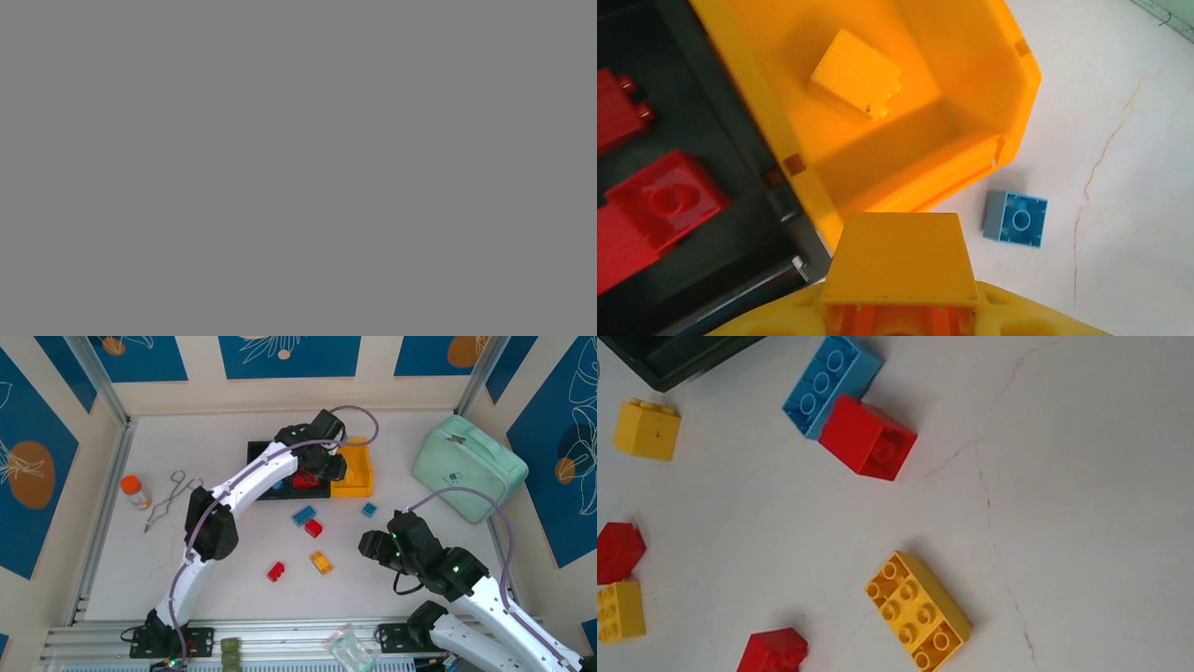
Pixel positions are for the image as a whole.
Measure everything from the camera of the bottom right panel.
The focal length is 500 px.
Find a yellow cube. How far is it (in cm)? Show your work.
Position in the image: (646, 427)
Opposite edges: (640, 456), (652, 404)
Size in pixels = √((652 − 640)² + (456 − 404)²) = 53 px
Real size ≈ 4.3 cm
Depth = focal length × real size ÷ size in pixels = 500 × 4.3 ÷ 53 = 40.6 cm
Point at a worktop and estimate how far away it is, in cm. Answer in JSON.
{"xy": [1165, 474], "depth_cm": 22.3}
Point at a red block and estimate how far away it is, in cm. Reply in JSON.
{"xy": [615, 552], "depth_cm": 41.0}
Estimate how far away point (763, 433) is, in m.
0.359
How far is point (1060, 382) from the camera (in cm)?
25.0
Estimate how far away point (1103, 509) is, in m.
0.236
